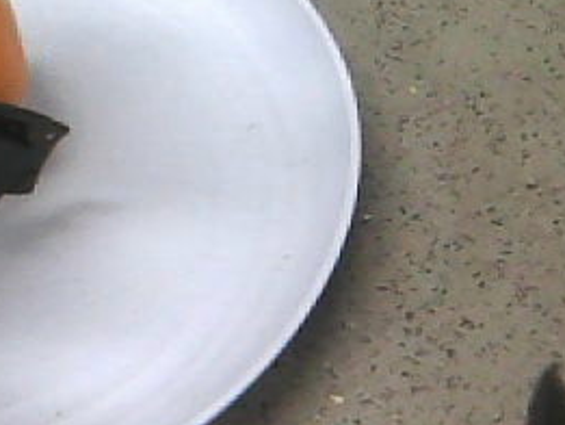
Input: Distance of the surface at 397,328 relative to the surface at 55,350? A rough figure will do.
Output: 89 millimetres.
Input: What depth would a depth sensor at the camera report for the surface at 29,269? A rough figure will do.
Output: 287 millimetres.
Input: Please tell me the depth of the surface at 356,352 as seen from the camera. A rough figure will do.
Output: 278 millimetres.
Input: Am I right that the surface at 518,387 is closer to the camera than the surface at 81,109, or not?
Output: Yes.
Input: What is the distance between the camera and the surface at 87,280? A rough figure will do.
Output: 285 millimetres.
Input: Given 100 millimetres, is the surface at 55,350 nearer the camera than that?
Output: No.
